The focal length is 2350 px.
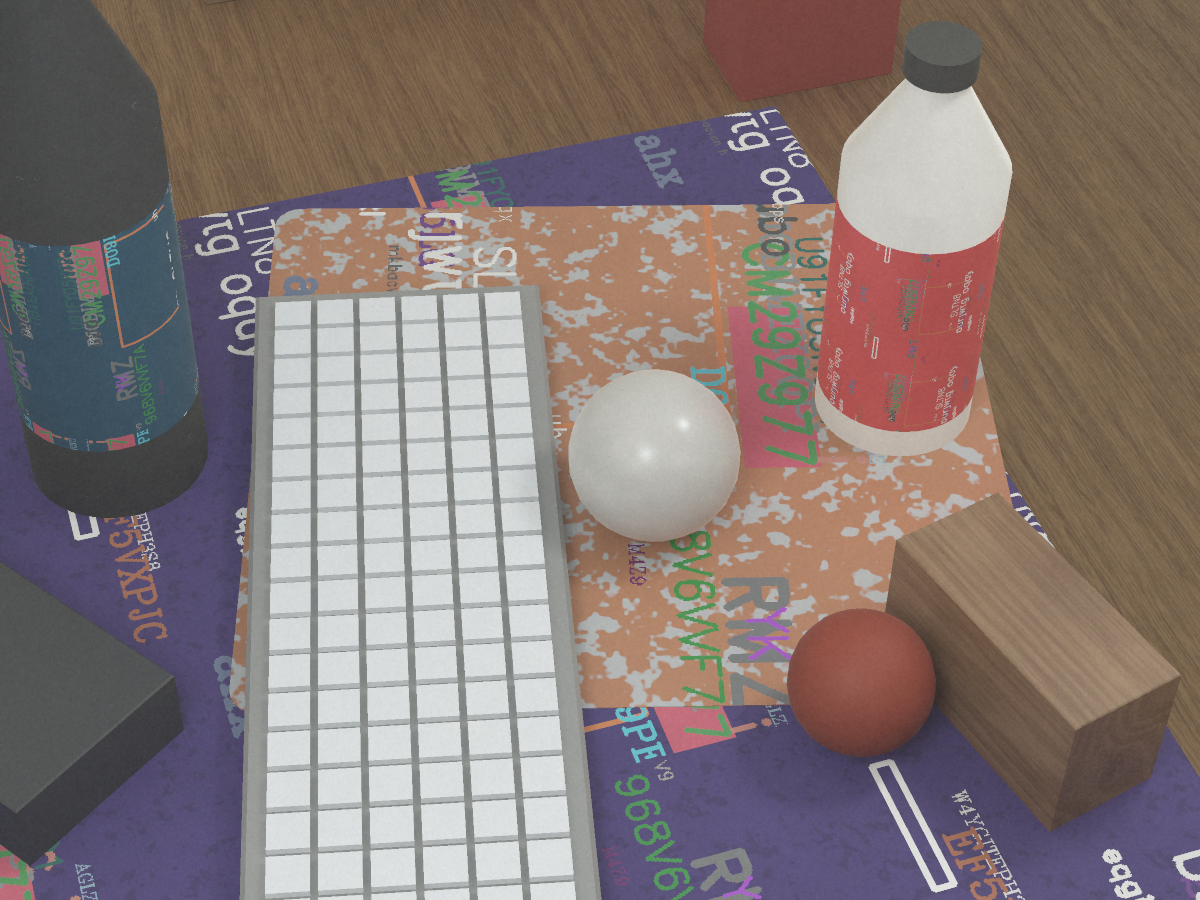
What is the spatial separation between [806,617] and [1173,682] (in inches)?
6.34

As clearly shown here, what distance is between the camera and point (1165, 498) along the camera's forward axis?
2281 mm

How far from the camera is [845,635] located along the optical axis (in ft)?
2.895

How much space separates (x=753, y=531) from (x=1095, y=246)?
5.388 ft

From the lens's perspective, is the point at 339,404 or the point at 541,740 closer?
the point at 541,740

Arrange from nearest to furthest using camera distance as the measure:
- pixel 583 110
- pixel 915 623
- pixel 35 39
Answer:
pixel 35 39, pixel 915 623, pixel 583 110

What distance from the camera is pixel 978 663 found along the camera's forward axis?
34.95 inches

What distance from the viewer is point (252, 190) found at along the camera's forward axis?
2.592m

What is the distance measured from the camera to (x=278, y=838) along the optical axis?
2.822 ft

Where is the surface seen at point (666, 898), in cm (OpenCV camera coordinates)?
(2.4, 16.5, 86.5)

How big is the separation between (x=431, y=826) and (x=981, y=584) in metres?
0.226

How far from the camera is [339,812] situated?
869mm

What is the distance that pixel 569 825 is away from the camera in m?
0.870

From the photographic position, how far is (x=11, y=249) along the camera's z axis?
89.6cm

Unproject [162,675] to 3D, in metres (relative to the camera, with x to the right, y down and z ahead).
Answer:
(-0.166, 0.085, 0.891)

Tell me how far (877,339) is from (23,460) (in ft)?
1.217

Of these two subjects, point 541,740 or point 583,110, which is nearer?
point 541,740
